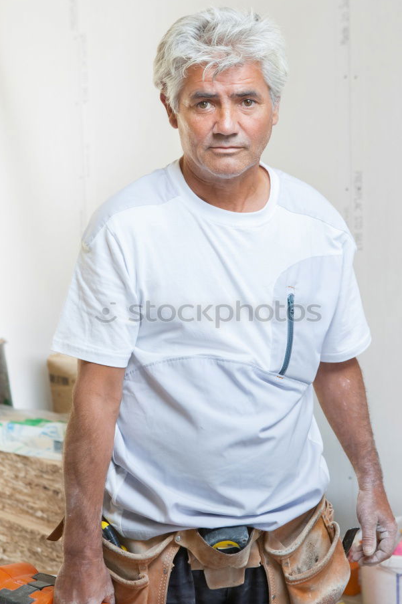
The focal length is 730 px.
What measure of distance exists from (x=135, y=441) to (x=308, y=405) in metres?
0.36

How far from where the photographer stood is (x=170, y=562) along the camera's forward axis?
134cm

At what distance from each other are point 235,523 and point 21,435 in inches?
71.2

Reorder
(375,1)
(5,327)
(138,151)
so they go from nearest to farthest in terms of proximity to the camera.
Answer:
(375,1) → (138,151) → (5,327)

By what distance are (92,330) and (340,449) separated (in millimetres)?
1710

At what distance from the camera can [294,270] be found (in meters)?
1.38

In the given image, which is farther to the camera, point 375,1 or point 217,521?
point 375,1

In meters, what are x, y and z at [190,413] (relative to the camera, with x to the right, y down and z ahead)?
(-0.02, 0.20, 1.31)

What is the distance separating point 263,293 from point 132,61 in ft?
6.99

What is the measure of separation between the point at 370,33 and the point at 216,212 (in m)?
1.42

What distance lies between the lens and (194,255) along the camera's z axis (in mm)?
1308

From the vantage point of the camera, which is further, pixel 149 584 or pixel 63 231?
pixel 63 231

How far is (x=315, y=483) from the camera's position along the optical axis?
57.6 inches

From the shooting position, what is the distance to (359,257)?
2584 mm

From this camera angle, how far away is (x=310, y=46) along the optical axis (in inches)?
101

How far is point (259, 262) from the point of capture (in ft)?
4.41

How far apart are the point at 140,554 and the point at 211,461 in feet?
0.72

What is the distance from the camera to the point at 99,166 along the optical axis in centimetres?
342

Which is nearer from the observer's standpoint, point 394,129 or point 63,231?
point 394,129

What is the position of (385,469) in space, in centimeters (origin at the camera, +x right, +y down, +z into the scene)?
(68, 61, 266)

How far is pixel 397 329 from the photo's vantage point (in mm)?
2551

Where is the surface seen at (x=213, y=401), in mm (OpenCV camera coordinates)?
(22, 181, 1316)

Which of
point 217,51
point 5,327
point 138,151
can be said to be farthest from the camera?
point 5,327
